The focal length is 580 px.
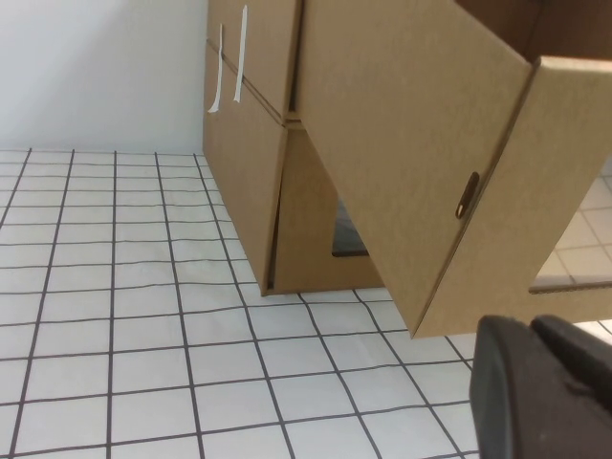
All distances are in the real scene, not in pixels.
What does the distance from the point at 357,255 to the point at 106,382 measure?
8.17 inches

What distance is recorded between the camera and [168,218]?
1.799 feet

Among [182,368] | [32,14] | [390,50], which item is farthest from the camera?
[32,14]

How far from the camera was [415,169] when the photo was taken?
0.242 metres

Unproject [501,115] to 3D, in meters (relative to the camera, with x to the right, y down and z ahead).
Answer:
(0.065, -0.039, 0.188)

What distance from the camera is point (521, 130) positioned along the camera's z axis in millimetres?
186

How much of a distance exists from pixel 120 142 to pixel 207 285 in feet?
0.968

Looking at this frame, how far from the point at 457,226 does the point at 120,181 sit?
467 mm

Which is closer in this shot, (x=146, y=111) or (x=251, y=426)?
(x=251, y=426)

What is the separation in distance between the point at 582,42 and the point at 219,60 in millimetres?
315

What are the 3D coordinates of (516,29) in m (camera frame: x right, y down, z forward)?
(0.181, -0.174, 0.487)

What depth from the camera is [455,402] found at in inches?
14.55

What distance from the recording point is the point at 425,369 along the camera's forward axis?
0.394 meters

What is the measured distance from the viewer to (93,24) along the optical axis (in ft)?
1.974

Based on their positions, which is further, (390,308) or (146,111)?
(146,111)

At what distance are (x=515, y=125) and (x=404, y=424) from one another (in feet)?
0.718

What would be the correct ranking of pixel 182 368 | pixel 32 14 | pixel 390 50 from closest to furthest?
pixel 390 50, pixel 182 368, pixel 32 14

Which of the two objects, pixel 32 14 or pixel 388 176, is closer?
pixel 388 176

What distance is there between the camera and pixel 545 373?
0.302ft

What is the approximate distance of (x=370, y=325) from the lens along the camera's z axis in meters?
0.431

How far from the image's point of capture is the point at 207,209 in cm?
57.5

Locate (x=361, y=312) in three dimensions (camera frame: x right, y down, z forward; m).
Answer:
(0.048, 0.058, 0.446)

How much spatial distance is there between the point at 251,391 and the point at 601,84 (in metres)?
0.257
